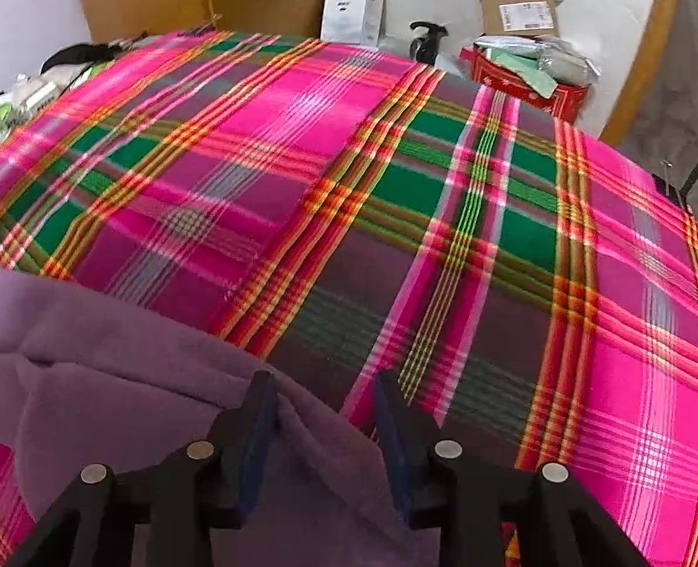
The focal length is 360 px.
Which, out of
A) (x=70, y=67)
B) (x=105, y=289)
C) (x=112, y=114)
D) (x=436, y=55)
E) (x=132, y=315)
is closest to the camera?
(x=132, y=315)

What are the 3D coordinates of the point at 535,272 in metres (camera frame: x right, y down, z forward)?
(0.100, -0.006, 0.175)

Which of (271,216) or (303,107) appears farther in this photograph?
(303,107)

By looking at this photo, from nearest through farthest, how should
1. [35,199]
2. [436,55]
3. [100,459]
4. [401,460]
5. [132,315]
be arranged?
1. [401,460]
2. [100,459]
3. [132,315]
4. [35,199]
5. [436,55]

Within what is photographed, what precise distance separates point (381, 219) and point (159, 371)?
0.427 feet

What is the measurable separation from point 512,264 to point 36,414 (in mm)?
236

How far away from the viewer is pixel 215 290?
16.1 centimetres

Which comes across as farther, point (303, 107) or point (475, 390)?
point (303, 107)

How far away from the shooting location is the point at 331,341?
0.151 m

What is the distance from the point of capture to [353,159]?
0.706ft

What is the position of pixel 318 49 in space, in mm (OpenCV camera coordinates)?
(-28, -246, 321)

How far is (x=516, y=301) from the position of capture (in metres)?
0.165

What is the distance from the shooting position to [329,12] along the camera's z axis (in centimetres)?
89.9

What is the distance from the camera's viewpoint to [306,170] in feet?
0.682

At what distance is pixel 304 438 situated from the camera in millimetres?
116

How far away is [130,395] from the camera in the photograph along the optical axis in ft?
0.375

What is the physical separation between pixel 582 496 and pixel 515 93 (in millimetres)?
852

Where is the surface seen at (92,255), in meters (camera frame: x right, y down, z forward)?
(-0.147, -0.017, 0.170)

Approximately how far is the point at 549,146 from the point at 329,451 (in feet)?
0.882

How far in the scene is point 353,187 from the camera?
0.661 feet

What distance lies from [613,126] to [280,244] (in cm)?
110.1

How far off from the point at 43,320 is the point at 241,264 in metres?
0.107

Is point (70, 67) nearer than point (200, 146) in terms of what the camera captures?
No
